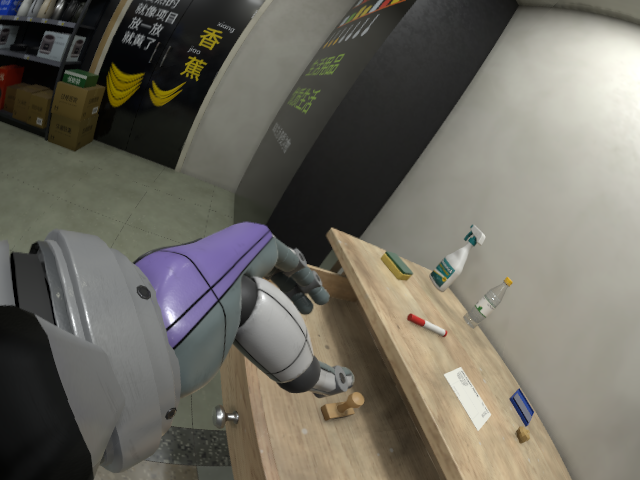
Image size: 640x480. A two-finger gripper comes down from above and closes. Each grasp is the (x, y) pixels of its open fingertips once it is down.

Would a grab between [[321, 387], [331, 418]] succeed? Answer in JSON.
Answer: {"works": false, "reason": "misses"}

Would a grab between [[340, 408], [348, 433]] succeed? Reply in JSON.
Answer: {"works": false, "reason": "finger_hits_object"}

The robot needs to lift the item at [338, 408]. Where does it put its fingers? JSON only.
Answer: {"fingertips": [[344, 393], [354, 416]]}

